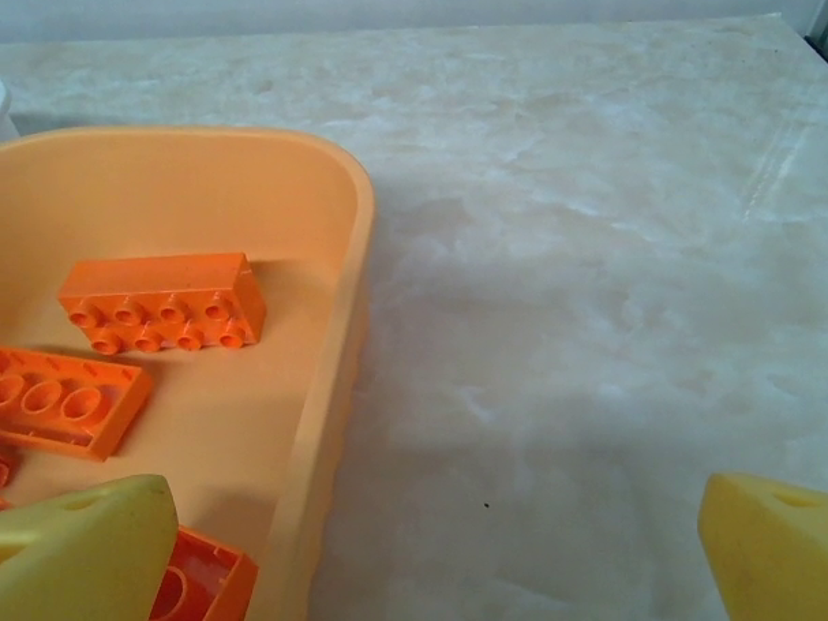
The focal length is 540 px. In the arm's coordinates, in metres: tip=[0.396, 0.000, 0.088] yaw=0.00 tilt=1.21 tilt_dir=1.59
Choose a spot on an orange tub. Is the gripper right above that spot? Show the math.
Orange tub: at (176, 184)
Spot straight below the gripper: (452, 614)
Gap right in the picture ≈ -0.103 m
Gap up in the picture ≈ 0.138 m
Picture right, in the arm's axes = (cos(yaw), sin(yaw)) = (cos(0.00), sin(0.00)) = (1.000, 0.000)
Picture up, in the arm's axes = (-sin(yaw), cos(yaw)) = (0.000, 1.000)
Move = gap right · picture right + gap up · picture up = -0.103 · (1.000, 0.000) + 0.138 · (0.000, 1.000) = (-0.103, 0.138) m
Goal = tip + move = (0.396, 0.000) + (-0.103, 0.138) = (0.293, 0.138) m
Length of the move = √((-0.103)² + 0.138²) = 0.172 m
Lined up (within 0.02 m)? 0.172 ≥ 0.02, so no
